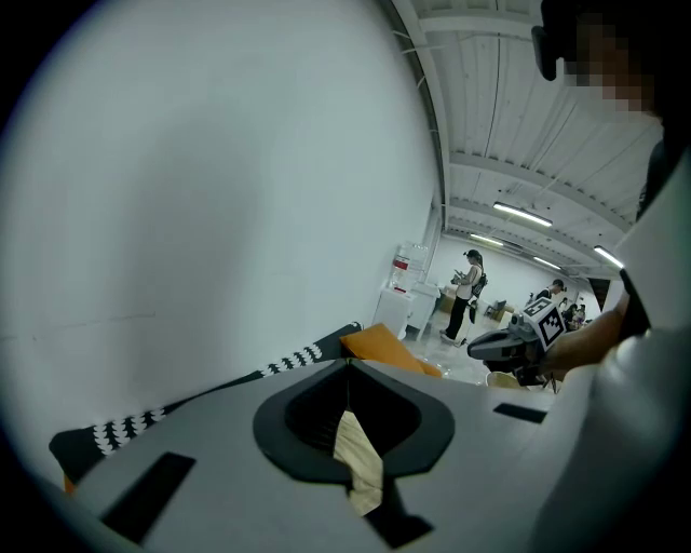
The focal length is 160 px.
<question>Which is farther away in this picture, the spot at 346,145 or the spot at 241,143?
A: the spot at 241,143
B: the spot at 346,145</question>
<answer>B</answer>
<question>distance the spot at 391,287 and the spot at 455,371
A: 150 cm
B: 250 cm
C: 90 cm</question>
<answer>A</answer>
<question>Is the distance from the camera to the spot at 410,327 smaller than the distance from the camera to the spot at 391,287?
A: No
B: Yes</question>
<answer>A</answer>
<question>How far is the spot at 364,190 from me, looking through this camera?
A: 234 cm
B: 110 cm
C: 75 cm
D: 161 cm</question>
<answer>C</answer>
